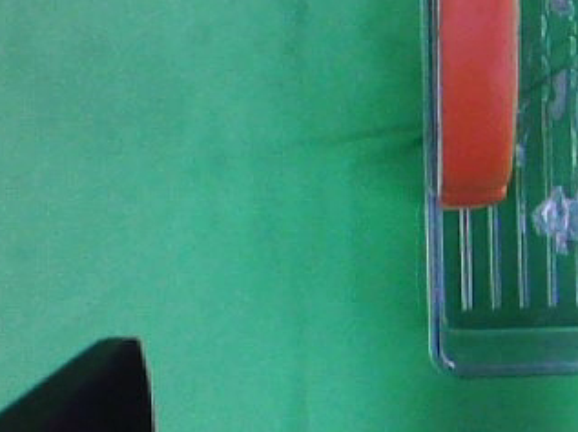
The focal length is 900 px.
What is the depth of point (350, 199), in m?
0.343
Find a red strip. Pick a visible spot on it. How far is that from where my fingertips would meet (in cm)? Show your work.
Where the fingertips would meet: at (424, 397), depth: about 12.1 cm
Red strip: at (478, 2), depth: about 22.6 cm
Forward = object depth - fingertip depth = 22.6 - 12.1 = 10.5 cm
Right of the fingertips: about 1.4 cm
Down from the fingertips: about -7.1 cm
Straight-line distance = sqrt(forward^2 + right^2 + down^2) = sqrt(10.5^2 + 1.4^2 + (-7.1)^2) = 12.8 cm
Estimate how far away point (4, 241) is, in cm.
33.3
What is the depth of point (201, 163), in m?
0.339
